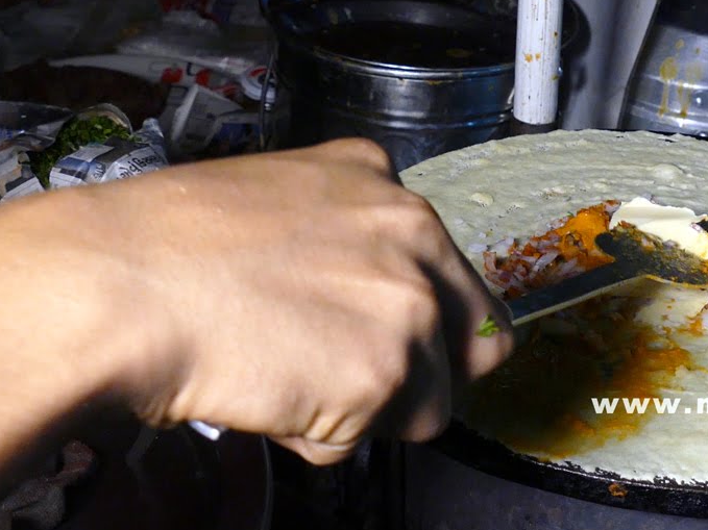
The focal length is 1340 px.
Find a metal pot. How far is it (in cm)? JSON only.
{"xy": [396, 51], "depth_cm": 120.0}
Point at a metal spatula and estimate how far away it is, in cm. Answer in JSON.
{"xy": [619, 272], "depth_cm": 82.7}
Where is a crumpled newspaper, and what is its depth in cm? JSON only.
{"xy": [70, 166], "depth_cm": 113.6}
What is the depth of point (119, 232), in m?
0.602
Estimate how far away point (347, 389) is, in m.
0.624
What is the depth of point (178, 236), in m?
0.609
